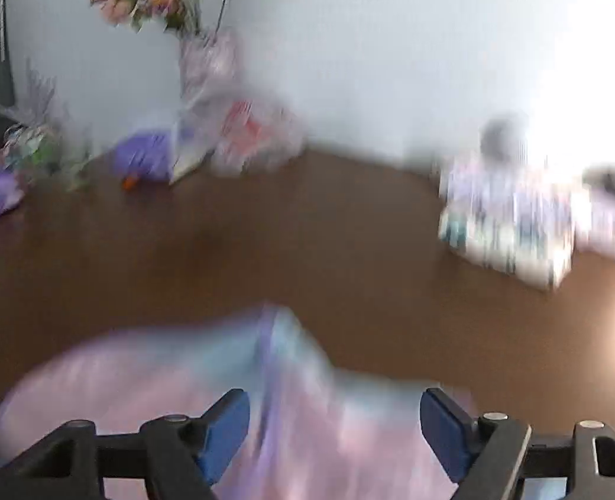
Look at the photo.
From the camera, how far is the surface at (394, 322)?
38.5 centimeters
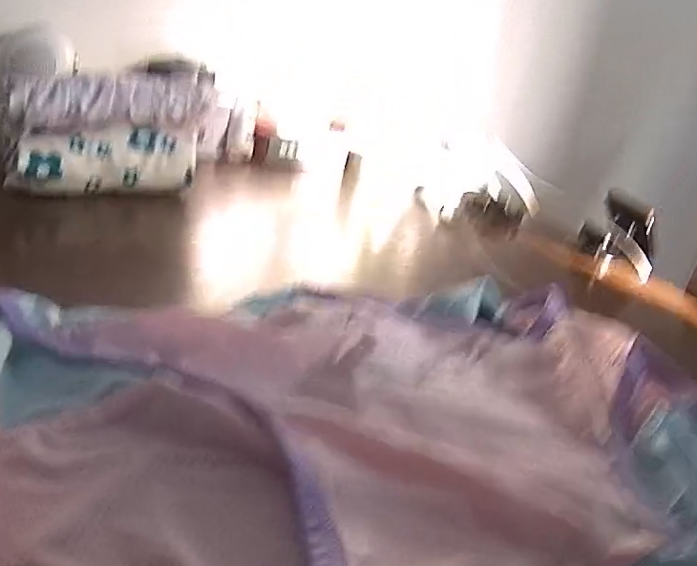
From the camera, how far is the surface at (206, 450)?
25.0 centimeters
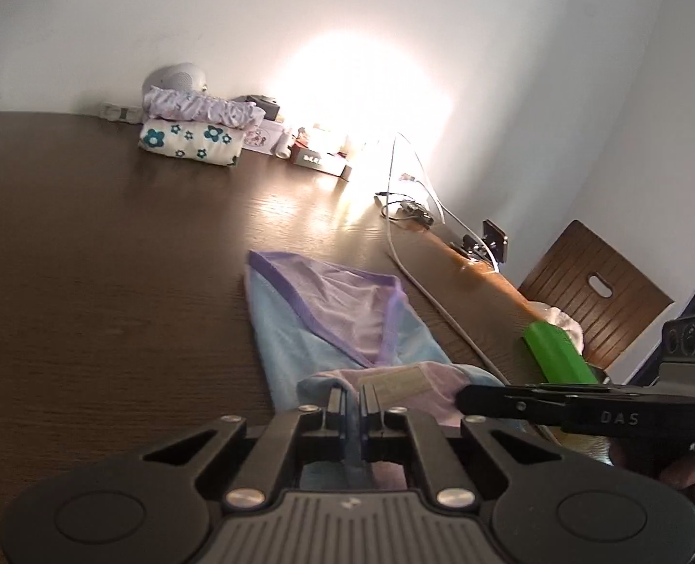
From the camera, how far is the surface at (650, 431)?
11.2 centimeters
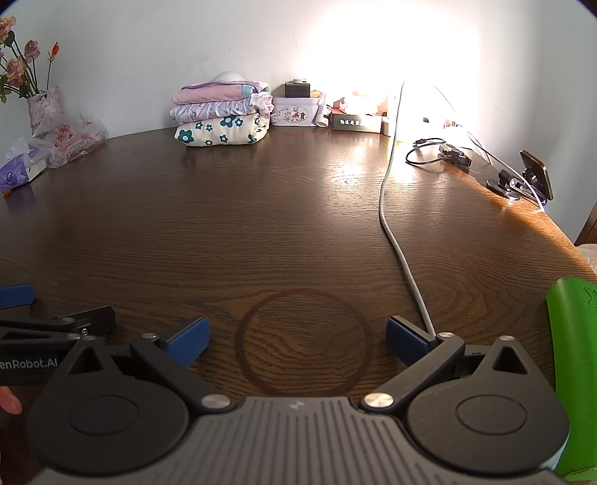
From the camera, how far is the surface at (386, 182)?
32.3 centimeters
